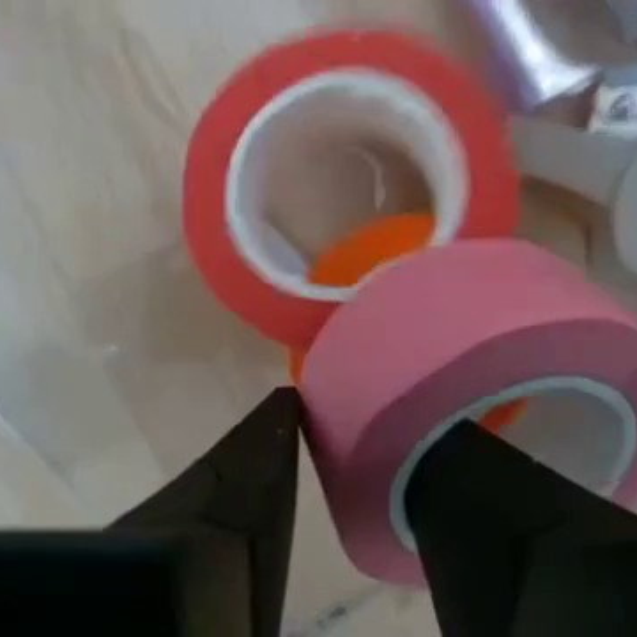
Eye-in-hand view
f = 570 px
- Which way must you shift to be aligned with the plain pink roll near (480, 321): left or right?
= right
